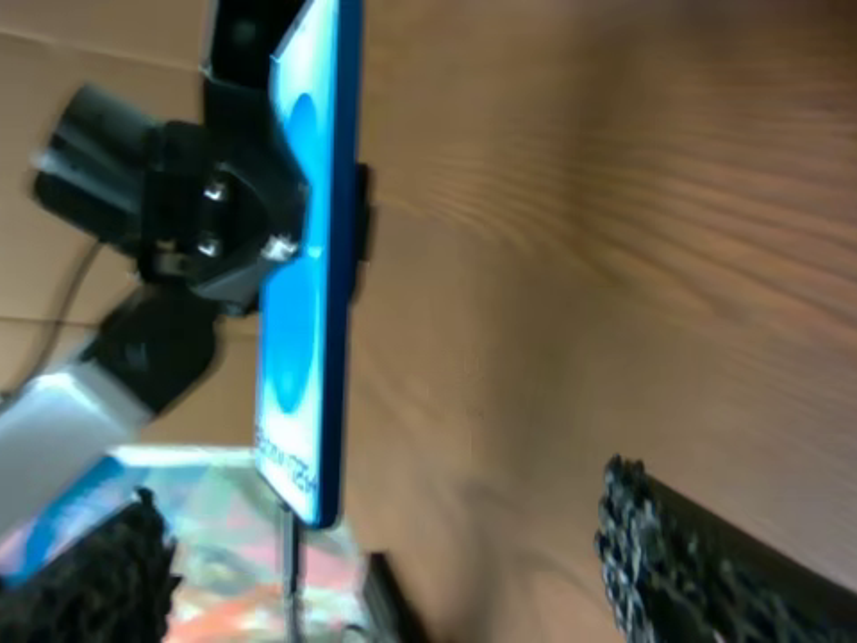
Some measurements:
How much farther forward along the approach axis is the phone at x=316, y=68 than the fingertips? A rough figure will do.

0.11 meters.

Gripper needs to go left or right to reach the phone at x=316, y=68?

Left.

